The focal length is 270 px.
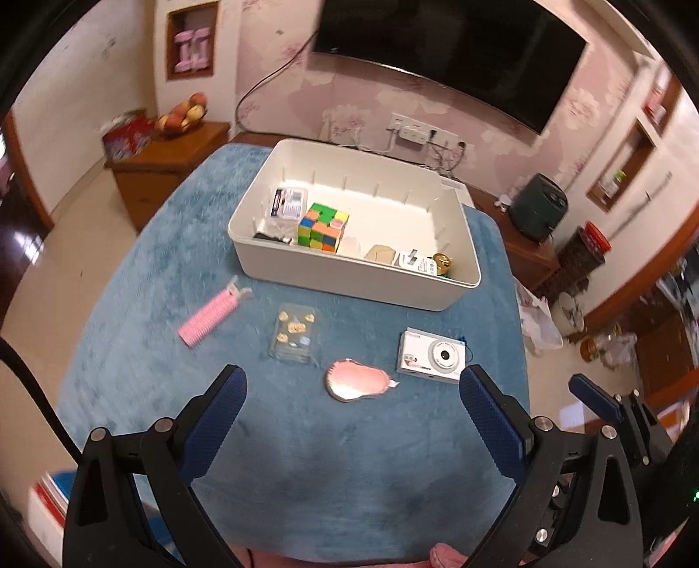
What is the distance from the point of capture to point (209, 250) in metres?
0.345

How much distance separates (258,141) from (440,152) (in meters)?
0.864

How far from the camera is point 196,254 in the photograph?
0.337m

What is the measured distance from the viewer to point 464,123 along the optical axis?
0.965 meters

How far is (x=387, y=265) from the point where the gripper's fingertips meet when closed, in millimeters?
173

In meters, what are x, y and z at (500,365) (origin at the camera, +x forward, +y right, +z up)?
(0.342, 0.221, -0.107)

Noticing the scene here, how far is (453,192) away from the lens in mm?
410

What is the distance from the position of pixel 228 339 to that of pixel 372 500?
0.797 ft

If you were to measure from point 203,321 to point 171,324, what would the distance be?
5.4 centimetres

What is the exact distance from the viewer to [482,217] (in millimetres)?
537

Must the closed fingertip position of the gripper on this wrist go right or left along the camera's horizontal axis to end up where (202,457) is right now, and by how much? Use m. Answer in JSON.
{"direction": "left", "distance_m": 0.048}

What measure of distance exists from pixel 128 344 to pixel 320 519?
0.301 meters

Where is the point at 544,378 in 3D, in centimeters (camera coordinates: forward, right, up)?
(113.5, 106.2, -46.8)

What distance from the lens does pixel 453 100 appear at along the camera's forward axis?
0.888m

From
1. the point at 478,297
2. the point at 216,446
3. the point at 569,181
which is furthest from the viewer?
the point at 569,181

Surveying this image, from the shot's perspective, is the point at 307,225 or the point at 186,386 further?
the point at 307,225

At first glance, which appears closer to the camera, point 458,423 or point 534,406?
point 458,423

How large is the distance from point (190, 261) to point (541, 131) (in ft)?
4.578

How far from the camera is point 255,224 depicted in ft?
1.172

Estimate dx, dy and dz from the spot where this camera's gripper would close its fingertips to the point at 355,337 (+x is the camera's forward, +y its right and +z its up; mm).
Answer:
(194, 7, -20)

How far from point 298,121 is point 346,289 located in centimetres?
110.8

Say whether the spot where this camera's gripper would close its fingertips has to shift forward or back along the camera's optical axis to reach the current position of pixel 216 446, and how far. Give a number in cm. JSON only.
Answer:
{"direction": "back", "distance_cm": 5.6}

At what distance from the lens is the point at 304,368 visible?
0.953 feet

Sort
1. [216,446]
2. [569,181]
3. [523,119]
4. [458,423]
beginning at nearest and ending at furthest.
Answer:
1. [216,446]
2. [458,423]
3. [523,119]
4. [569,181]

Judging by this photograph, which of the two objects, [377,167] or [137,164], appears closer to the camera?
[377,167]

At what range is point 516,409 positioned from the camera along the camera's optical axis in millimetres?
71

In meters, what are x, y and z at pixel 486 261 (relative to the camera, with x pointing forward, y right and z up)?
(0.456, 0.256, 0.059)
